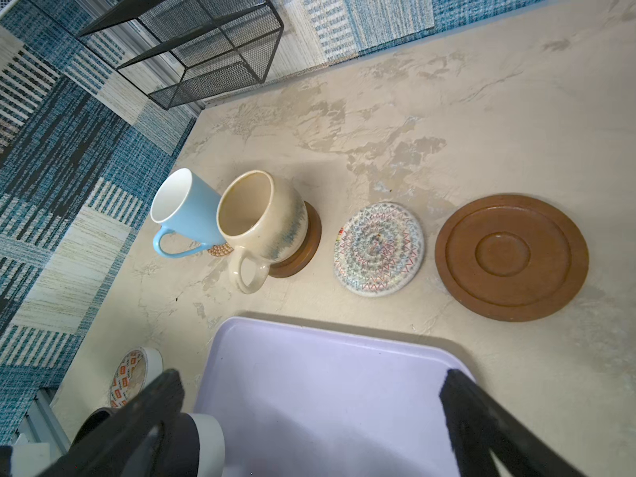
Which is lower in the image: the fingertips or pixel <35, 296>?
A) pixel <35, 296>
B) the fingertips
B
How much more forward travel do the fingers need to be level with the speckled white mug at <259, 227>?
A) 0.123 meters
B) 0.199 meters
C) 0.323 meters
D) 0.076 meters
B
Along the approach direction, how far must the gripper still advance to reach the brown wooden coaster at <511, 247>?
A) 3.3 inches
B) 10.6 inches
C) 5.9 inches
C
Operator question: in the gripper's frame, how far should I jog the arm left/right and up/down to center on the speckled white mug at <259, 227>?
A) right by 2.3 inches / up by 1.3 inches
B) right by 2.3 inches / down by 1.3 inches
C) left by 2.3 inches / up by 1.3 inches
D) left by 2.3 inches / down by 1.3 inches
D
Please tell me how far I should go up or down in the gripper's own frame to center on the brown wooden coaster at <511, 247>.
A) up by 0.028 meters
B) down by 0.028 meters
B
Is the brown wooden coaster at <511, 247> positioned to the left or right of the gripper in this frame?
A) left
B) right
B
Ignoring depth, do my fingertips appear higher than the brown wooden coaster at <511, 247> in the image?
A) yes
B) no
B
